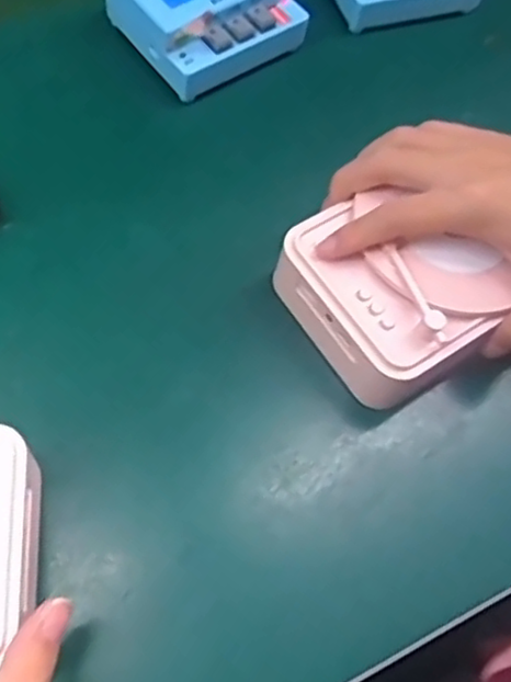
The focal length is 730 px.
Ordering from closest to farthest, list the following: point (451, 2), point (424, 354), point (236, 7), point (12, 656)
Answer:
1. point (12, 656)
2. point (424, 354)
3. point (236, 7)
4. point (451, 2)

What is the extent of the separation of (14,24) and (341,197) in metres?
0.248

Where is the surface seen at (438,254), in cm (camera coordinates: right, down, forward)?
(9.0, -4.4, 36.8)

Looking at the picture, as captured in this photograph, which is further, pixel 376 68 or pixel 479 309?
pixel 376 68

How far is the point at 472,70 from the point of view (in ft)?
1.736

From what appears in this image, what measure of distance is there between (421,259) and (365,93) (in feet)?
0.706

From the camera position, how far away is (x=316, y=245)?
0.371 metres

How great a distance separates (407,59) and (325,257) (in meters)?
0.234

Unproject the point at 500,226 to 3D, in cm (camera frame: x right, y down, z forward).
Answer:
(11.5, -5.5, 34.9)

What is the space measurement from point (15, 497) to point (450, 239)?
0.760 ft

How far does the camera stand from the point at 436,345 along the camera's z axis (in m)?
0.346

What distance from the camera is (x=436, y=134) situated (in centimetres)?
37.8

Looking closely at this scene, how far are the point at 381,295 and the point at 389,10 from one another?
0.804 feet

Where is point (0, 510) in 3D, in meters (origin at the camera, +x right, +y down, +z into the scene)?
(-0.105, 0.069, 0.303)

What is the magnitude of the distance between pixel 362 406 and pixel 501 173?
13.4 centimetres

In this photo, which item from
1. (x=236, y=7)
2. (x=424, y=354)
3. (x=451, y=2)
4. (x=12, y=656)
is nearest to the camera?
(x=12, y=656)

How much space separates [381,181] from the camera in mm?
372

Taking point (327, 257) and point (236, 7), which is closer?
point (327, 257)

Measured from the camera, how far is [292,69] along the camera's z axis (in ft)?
1.659

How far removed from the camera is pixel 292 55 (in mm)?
497

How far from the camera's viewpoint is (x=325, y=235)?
0.376 meters

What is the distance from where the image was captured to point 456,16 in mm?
515

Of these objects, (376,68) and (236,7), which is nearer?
(236,7)
